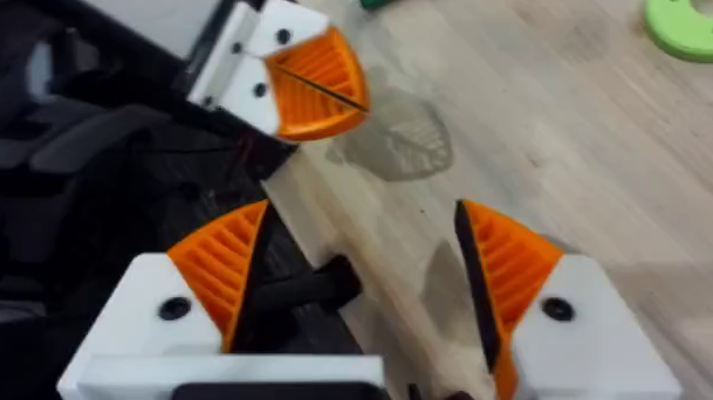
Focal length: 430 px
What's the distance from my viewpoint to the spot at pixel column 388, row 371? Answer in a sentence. Seen from the camera, the spot at pixel column 388, row 371 lies at a depth of 416 mm.
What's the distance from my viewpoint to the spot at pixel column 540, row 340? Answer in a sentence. Seen from the camera, the spot at pixel column 540, row 340 lies at a depth of 101 mm.
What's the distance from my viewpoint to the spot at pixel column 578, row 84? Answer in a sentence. Seen from the camera, the spot at pixel column 578, row 84 lies at a depth of 356 mm.
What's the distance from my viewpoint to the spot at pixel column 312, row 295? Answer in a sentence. Seen from the camera, the spot at pixel column 312, row 295 lies at a depth of 431 mm.
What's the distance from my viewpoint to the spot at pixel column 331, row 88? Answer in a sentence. Seen from the camera, the spot at pixel column 331, row 88 lies at a depth of 263 mm.
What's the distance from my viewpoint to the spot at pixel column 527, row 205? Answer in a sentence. Seen from the camera, the spot at pixel column 527, row 205 lies at a depth of 368 mm.
